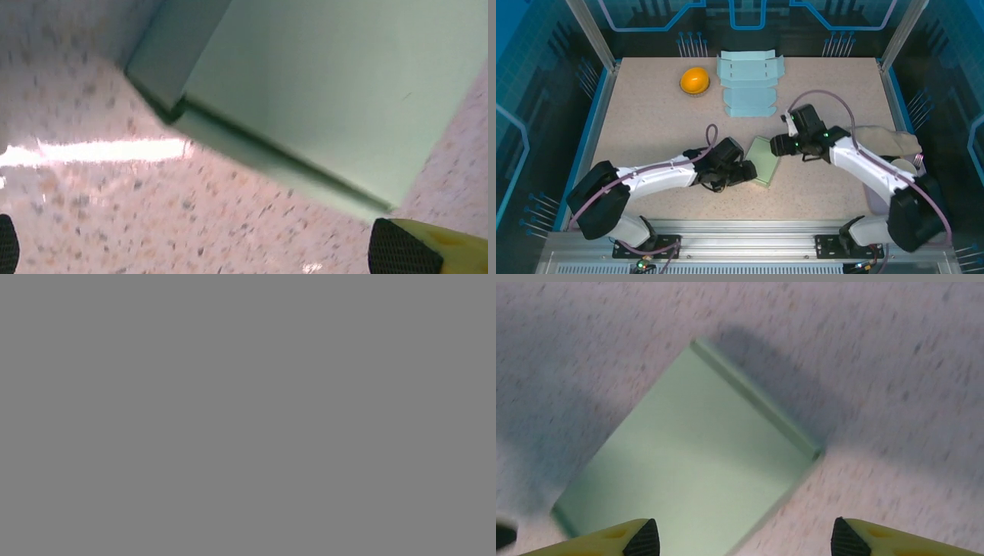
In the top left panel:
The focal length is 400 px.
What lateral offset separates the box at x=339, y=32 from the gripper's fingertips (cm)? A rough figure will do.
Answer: 4 cm right.
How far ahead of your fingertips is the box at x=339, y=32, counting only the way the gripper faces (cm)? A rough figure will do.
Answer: Around 3 cm.
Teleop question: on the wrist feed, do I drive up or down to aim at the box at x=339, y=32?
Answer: Up.
